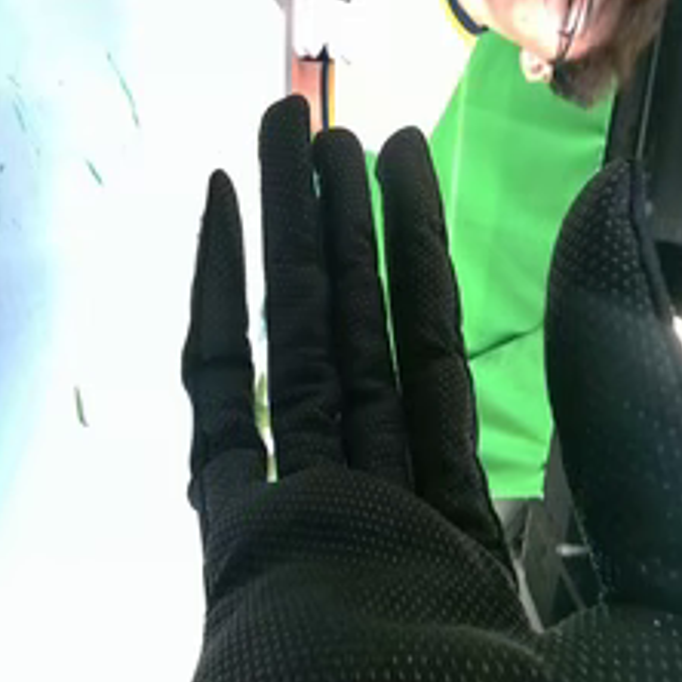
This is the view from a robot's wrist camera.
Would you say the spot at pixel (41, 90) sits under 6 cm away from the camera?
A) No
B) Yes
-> A
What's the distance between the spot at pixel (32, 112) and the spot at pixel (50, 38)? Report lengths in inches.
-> 0.6 in
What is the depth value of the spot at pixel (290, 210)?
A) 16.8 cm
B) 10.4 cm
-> B
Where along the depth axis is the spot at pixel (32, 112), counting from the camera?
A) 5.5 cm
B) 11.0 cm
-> B
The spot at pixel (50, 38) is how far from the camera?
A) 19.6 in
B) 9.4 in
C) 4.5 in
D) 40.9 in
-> C
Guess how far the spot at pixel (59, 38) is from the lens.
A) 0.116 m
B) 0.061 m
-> A
